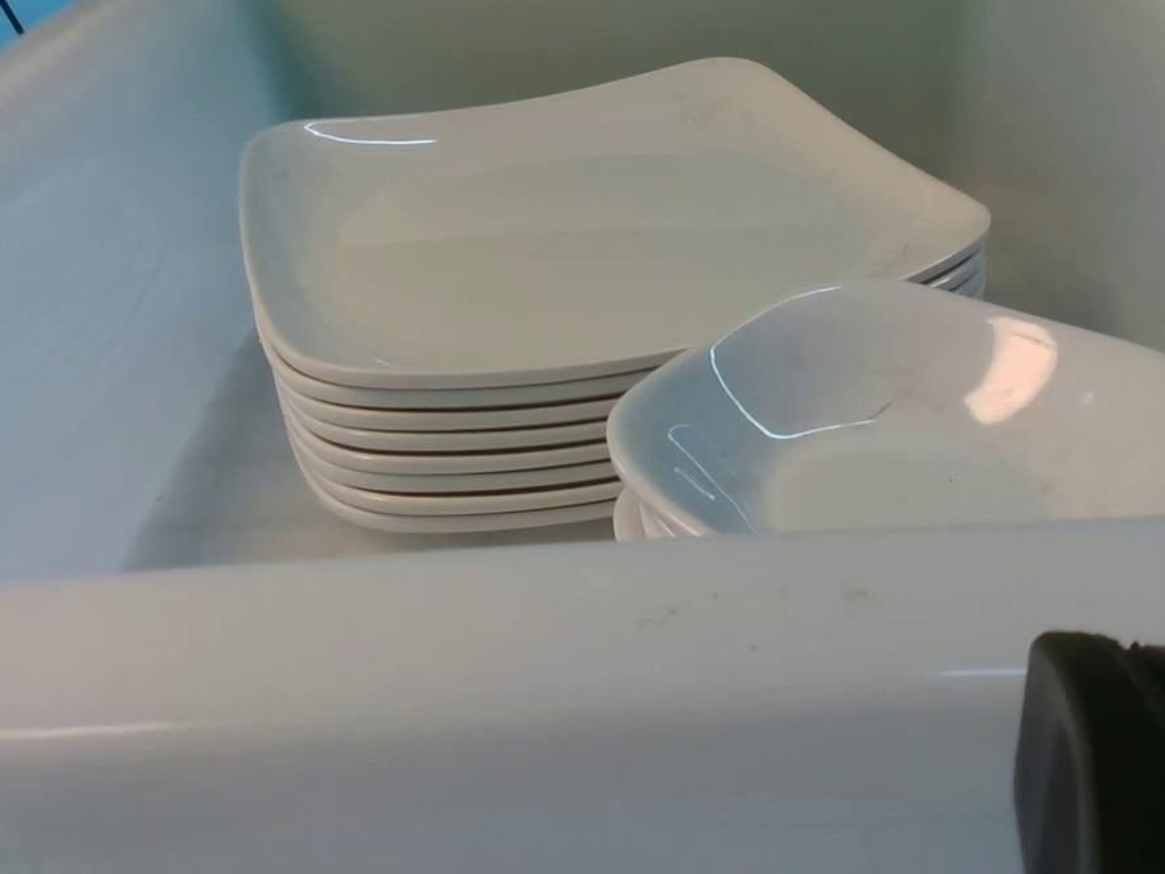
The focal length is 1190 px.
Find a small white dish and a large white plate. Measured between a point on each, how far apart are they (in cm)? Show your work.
Small white dish: at (894, 406), depth ≈ 29.9 cm
Large white plate: at (536, 241), depth ≈ 43.9 cm
Difference in the image plane ≈ 12.3 cm
Depth difference = 43.9 − 29.9 = 14.0 cm
Straight-line distance = √(difference in the image plane² + depth difference²) = √(12.3² + 14.0²) = 18.6 cm
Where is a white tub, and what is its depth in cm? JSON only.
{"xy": [712, 704], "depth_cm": 12.9}
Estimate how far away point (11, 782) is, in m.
0.129
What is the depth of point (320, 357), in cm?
33.6
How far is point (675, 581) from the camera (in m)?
0.140
